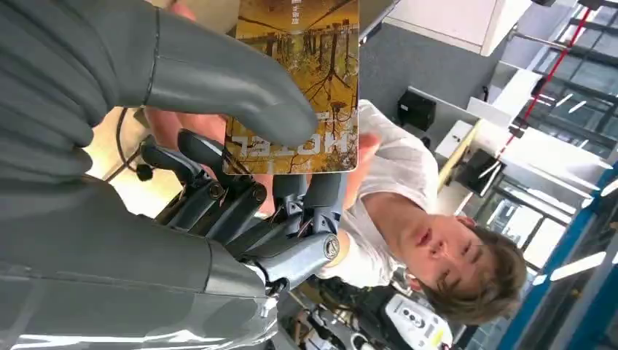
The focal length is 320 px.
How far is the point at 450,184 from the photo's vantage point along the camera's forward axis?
2.811 m

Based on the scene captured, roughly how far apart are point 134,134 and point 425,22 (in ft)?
1.911

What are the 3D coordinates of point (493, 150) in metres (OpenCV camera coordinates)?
(1.619, -0.237, 2.766)

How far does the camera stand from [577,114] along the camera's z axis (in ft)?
14.453

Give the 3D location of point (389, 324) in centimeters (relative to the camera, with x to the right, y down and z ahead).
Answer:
(44.1, 81.5, 173.2)

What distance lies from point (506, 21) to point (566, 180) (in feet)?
16.738

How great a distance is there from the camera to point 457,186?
109.31 inches

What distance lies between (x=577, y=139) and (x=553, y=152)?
313mm

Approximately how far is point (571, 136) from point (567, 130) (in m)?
0.109

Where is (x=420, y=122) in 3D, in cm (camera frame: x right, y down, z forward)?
(100.5, -50.2, 286.1)

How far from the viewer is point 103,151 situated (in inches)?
15.85

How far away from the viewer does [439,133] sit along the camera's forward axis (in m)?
2.803

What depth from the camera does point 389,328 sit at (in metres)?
1.731

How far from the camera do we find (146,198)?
48.5cm

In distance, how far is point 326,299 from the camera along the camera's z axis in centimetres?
196.9

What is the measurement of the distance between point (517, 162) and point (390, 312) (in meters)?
4.241

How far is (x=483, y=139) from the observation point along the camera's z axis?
107.12 inches
